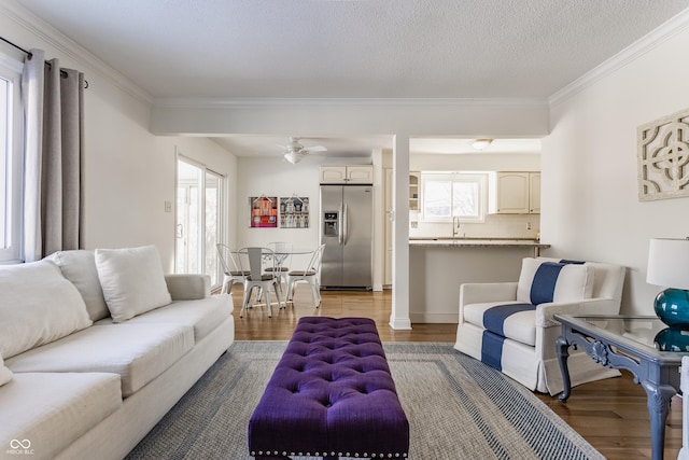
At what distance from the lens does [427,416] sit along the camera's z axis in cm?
203

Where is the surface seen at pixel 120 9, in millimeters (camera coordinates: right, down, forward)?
(-1429, -1405, 2295)

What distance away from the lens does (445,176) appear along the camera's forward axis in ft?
22.0

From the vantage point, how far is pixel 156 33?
259 centimetres

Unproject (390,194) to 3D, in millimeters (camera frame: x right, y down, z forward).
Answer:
(830, -644, 6539)

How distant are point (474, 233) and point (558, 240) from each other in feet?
9.99

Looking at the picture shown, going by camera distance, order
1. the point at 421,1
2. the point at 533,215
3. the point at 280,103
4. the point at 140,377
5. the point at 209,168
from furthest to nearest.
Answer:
the point at 533,215, the point at 209,168, the point at 280,103, the point at 421,1, the point at 140,377

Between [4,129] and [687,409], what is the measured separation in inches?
142

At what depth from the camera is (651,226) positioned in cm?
257

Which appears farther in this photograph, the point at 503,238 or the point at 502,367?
the point at 503,238

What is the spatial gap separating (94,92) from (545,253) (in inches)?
179

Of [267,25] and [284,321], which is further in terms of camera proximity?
[284,321]

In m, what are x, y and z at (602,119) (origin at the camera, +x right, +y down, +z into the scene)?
(2.20, -0.95, 3.07)

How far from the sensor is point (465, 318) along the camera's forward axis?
3082mm

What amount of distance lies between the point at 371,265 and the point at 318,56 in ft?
13.2

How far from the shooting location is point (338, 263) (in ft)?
20.7

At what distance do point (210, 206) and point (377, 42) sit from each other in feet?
14.1

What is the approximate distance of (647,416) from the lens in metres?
2.04

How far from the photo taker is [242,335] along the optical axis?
3.54 m

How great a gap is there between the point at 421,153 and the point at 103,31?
5074 mm

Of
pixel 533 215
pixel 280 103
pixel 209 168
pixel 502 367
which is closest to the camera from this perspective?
pixel 502 367

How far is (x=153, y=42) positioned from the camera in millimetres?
2719

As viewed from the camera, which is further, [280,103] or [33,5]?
[280,103]
